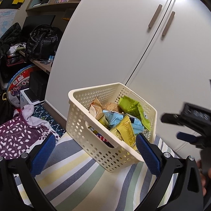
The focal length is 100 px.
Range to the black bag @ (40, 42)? I'd say 56.0 cm.
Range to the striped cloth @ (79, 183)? I'd say 11.5 cm.
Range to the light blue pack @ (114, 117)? I'd say 19.5 cm.
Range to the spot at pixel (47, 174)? I'd say 9.8 cm.
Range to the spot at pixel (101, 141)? I'd say 17.1 cm.
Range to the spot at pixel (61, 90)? I'd say 56.9 cm.
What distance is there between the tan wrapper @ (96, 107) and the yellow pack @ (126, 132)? My estimate is 13.3 cm.
